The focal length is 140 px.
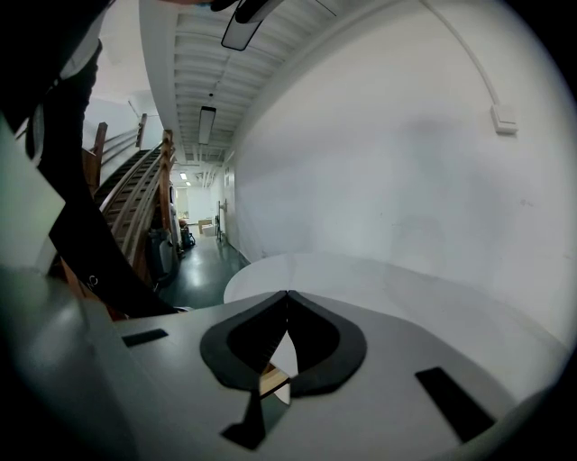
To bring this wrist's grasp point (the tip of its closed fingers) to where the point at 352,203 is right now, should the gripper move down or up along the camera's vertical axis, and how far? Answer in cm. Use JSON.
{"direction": "up", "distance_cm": 15.9}

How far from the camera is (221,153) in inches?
125.55

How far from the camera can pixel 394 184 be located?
427mm

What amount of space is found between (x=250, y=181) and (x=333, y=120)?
1277mm

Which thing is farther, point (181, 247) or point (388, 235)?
point (181, 247)

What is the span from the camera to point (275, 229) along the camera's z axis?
1.206 m

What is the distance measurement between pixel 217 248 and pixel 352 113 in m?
3.236

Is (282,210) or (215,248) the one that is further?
(215,248)

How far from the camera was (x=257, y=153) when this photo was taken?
140.2cm

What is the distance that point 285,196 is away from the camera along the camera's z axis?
1.030 metres

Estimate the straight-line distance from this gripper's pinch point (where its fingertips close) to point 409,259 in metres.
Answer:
0.535

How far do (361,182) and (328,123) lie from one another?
38.7 cm

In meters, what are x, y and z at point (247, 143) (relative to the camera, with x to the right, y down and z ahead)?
(-0.584, -1.147, 1.655)

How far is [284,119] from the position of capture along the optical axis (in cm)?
93.3

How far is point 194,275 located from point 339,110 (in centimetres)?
231.3

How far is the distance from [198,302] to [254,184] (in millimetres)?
1412

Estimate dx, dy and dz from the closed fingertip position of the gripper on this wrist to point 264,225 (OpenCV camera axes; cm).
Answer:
(-25.6, -7.1, 128.2)

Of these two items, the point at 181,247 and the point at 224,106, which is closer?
the point at 224,106

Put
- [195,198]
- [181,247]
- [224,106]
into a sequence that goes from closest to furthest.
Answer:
[224,106] → [181,247] → [195,198]

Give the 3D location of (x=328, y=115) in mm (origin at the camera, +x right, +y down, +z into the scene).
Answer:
(210, -612, 611)

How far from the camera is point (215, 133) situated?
7.398 ft

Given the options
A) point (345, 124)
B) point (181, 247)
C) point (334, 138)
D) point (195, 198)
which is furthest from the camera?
point (195, 198)

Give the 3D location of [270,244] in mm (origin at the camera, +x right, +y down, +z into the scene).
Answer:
(-199, 170, 1333)

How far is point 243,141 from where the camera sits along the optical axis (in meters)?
1.786

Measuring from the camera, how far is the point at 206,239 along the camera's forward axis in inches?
144.30

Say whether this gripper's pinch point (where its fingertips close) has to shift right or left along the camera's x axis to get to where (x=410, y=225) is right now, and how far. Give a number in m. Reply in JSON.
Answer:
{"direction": "right", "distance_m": 0.436}

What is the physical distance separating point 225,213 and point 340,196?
10.394 feet
